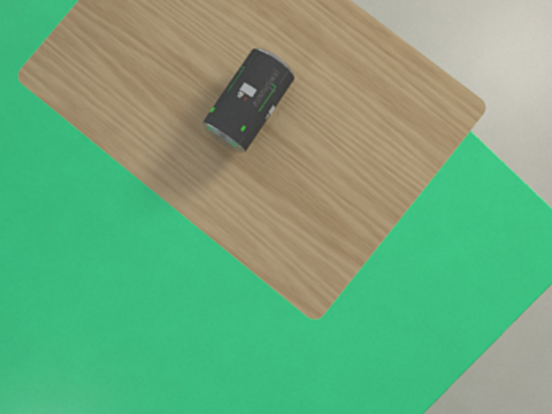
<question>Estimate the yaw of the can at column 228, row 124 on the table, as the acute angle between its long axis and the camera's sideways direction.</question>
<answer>56°</answer>
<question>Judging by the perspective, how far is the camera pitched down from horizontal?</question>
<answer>85°</answer>
